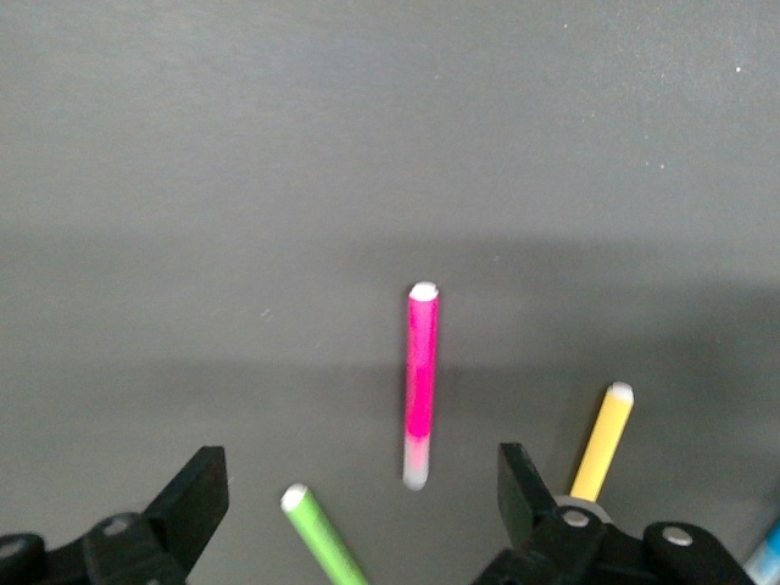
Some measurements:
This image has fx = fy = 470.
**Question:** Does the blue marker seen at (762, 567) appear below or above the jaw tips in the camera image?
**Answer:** below

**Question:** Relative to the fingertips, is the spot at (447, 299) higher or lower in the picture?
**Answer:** higher

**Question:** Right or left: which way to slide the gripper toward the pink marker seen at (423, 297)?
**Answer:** right

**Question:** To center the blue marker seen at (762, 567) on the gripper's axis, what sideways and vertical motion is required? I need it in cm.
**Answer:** right 28.2 cm / down 15.2 cm

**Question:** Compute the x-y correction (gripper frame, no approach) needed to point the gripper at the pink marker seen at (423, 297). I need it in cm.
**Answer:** right 2.7 cm / up 5.3 cm

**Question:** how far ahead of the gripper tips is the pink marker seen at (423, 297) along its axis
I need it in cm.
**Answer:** approximately 10.7 cm

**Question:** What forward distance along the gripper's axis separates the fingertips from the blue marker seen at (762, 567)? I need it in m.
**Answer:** approximately 0.171 m

